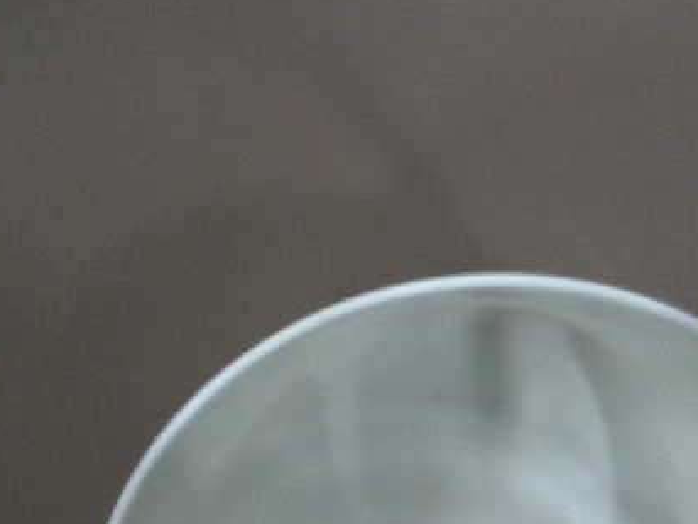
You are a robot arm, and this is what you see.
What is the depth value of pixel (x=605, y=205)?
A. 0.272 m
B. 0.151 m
B
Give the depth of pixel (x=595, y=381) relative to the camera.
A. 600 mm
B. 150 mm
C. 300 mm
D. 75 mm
B
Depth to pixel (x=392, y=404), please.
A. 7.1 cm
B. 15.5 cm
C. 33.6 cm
B
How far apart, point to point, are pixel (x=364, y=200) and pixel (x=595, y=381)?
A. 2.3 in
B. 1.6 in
A
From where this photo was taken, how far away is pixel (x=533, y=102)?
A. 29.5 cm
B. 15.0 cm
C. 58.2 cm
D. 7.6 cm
B
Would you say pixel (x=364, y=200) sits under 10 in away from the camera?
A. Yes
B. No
A
